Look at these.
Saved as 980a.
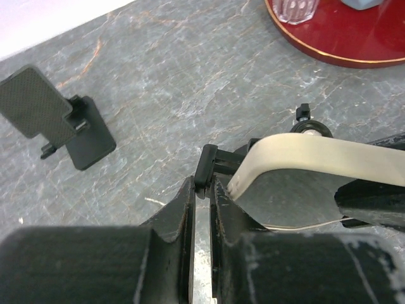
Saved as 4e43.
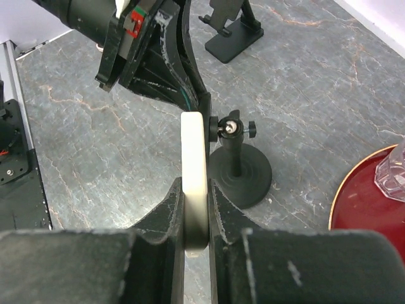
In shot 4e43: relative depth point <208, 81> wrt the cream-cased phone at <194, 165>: 14.7 in
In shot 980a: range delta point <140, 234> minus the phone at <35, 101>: -10.2 in
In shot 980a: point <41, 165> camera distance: 15.6 in
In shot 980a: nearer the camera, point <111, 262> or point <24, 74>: point <111, 262>
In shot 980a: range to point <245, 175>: 3.6 in
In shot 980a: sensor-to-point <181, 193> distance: 4.5 in
